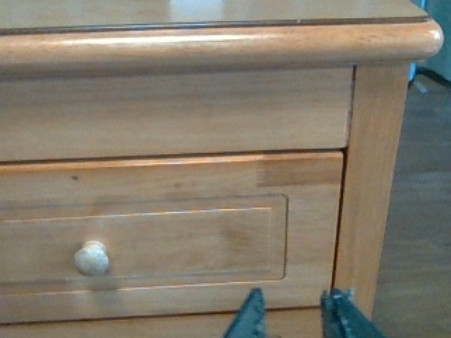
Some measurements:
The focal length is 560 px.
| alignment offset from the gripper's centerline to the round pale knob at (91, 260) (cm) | 11.4 to the left / 18.2 down |
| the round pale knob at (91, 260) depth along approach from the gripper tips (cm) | 24.0 |
